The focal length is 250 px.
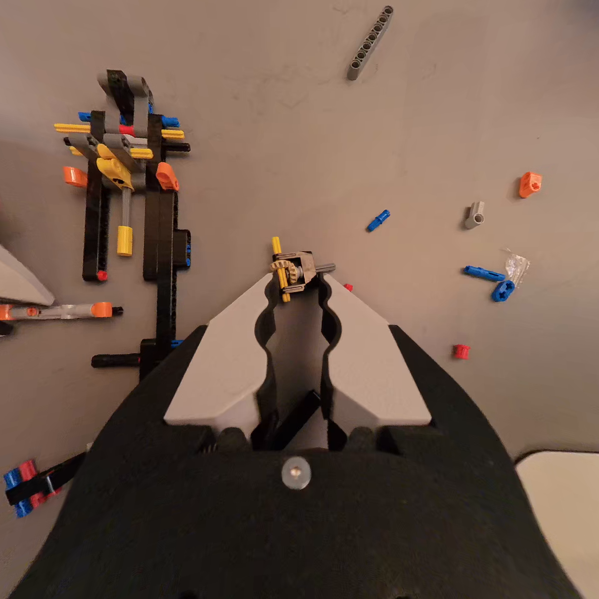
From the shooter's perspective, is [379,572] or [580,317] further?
[580,317]

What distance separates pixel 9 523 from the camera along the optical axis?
13.3cm

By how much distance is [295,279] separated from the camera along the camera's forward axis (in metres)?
0.146

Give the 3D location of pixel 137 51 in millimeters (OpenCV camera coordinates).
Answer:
(-107, -164, 167)

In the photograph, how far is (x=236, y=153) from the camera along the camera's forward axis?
16.4 cm

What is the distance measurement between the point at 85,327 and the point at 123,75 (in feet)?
0.477

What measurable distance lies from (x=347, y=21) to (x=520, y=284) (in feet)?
0.717

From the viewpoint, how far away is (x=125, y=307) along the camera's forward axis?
0.491 feet

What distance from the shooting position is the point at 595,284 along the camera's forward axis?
0.551ft

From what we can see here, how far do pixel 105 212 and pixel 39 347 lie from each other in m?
0.086

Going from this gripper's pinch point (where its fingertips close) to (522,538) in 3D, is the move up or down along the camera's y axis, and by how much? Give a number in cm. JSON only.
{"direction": "down", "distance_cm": 5.7}

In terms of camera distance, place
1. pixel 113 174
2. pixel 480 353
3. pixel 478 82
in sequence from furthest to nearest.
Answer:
pixel 478 82 → pixel 480 353 → pixel 113 174

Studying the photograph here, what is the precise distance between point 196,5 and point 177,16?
15mm

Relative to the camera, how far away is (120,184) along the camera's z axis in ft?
0.477

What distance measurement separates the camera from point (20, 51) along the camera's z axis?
0.531 ft

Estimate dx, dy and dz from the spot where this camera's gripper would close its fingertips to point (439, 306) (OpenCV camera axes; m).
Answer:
(0.089, 0.019, 0.008)

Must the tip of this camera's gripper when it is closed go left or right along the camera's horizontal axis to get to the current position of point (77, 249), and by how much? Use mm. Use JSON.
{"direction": "left", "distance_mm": 134}

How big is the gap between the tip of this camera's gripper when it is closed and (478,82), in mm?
190

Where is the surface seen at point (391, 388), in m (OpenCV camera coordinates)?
(0.026, 0.025, 0.071)

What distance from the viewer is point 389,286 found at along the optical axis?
0.160 m

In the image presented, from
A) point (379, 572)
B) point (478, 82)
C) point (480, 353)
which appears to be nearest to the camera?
point (379, 572)

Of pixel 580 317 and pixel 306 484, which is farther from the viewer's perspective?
pixel 580 317

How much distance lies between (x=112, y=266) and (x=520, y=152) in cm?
28.0

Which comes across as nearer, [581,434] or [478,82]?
[581,434]

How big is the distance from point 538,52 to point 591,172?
97 mm

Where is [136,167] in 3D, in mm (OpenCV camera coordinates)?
(-92, -75, 142)

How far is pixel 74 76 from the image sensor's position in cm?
16.2
